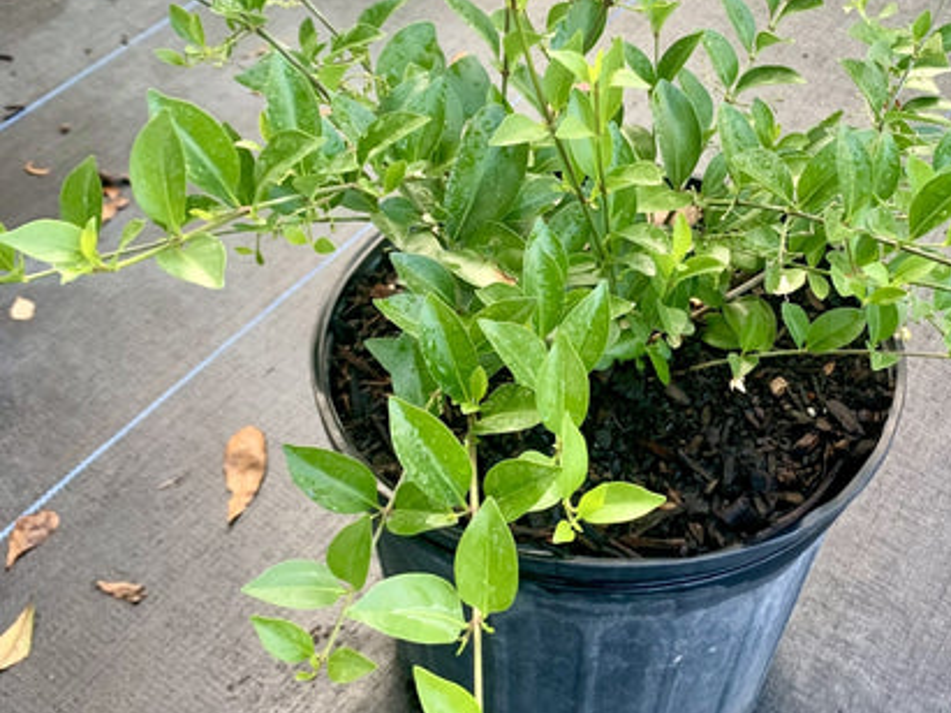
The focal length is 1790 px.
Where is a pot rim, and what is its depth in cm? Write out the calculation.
Pixel: (607, 563)
Opposite edges: (315, 383), (811, 545)
Span in pixels = √((811 - 315)² + (545 - 383)²) = 522 px
True span ≈ 24.1 cm
Distance = focal length × true span / span in pixels = 1790 × 24.1 / 522 = 82.6 cm
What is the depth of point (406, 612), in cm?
61.6
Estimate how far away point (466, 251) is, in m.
0.773
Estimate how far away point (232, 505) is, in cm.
114.5
